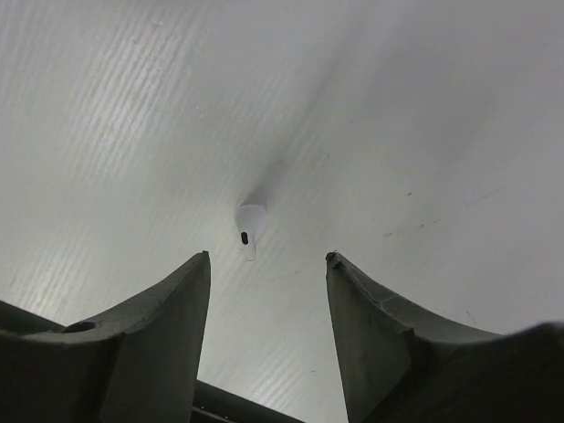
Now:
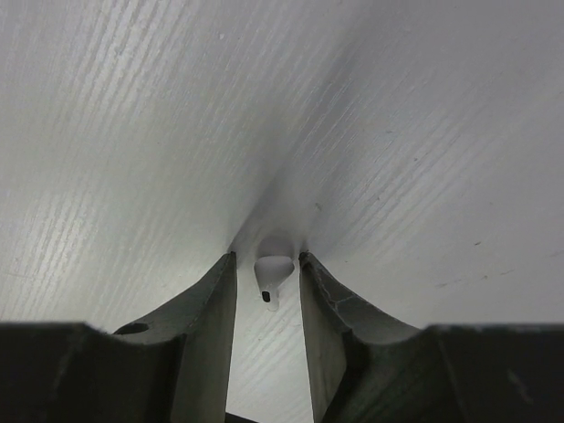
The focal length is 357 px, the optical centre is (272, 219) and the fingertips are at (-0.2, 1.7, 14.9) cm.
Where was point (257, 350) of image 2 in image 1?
[239, 307]
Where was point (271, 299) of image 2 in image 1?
[249, 241]
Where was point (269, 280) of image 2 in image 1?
[247, 225]
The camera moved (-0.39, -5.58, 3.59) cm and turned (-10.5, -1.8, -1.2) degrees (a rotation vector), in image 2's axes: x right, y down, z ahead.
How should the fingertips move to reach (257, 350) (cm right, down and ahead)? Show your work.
Same point in image 1: (239, 307)
Lens distortion: small
With the camera's turn undone = (239, 307) rotated by (10.5, 1.8, 1.2) degrees = (250, 239)
Shift in y = 239 - 350 = -111 px
Pixels from centre = 239 - 219 = 20 px
Depth = (focal length * move down - pixels from centre * move ahead) / shift = (357 * (-5.58) - 20 * 3.59) / (-111) = (-1992.06 - 71.8) / (-111) = -2063.86 / (-111) = 18.6 cm
Right of the camera = (x - centre x) * depth / focal length = (257 - 272) * 18.6 / 357 = -0.8 cm
Down from the camera = (y - centre y) * depth / focal length = (350 - 219) * 18.6 / 357 = 6.8 cm
From the fingertips = (right, down, depth) - fingertips = (-0.8, 6.8, 18.6) - (-0.2, 1.7, 14.9) = (-0.6, 5.1, 3.7) cm
Between the fingers? no
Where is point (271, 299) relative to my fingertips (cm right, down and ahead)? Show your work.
Same point in image 1: (249, 241)
Lens distortion: small
With the camera's turn undone = (249, 241) rotated by (10.5, 1.8, 1.2) degrees = (260, 175)
Shift in y = 175 - 299 = -124 px
Pixels from centre = 175 - 219 = -44 px
Depth = (focal length * move down - pixels from centre * move ahead) / shift = (357 * (-5.58) - (-44) * 3.59) / (-124) = (-1992.06 - (-157.96)) / (-124) = -1834.1 / (-124) = 14.8 cm
Right of the camera = (x - centre x) * depth / focal length = (271 - 272) * 14.8 / 357 = 0.0 cm
Down from the camera = (y - centre y) * depth / focal length = (299 - 219) * 14.8 / 357 = 3.3 cm
From the fingertips = (right, down, depth) - fingertips = (0.0, 3.3, 14.8) - (-0.2, 1.7, 14.9) = (0.2, 1.6, -0.1) cm
Between the fingers? yes
